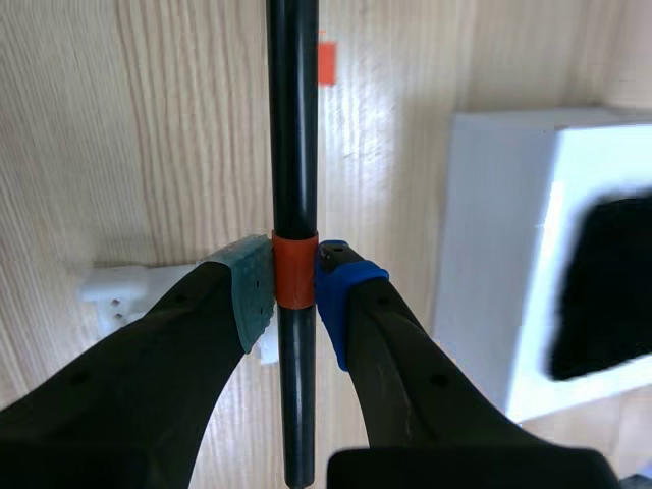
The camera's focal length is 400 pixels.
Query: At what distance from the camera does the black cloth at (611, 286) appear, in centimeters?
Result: 18.4 cm
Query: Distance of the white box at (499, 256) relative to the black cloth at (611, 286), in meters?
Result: 0.052 m
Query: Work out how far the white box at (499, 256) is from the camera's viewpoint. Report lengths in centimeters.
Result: 19.2 cm
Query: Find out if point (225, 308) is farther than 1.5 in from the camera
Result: yes
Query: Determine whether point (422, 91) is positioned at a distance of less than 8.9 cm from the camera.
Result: no
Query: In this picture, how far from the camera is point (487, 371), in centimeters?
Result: 21.4 cm
